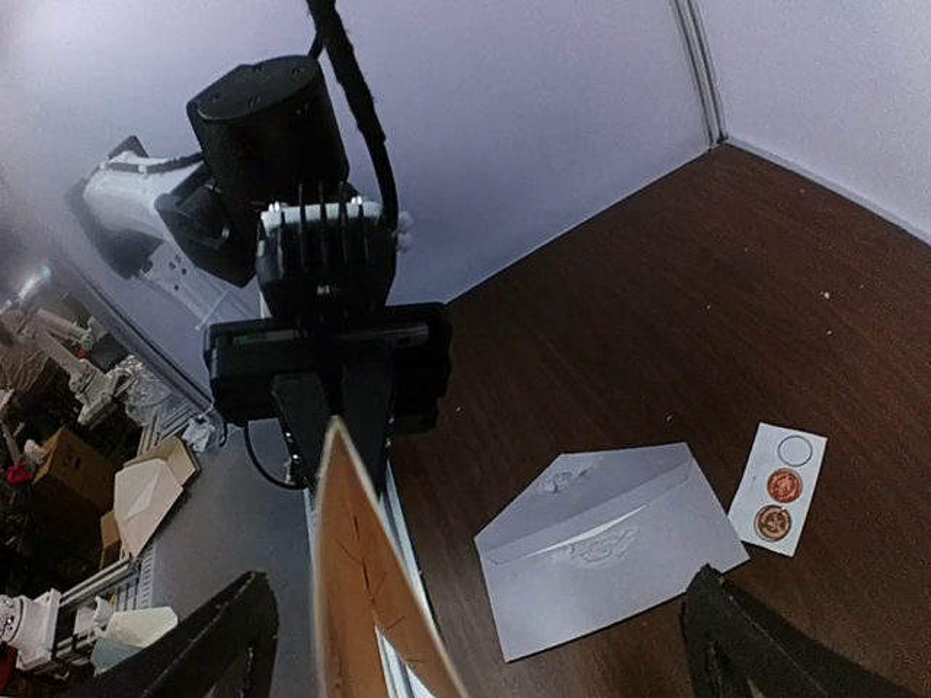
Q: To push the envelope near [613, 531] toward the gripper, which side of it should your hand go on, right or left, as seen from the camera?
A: right
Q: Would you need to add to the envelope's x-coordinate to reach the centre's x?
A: no
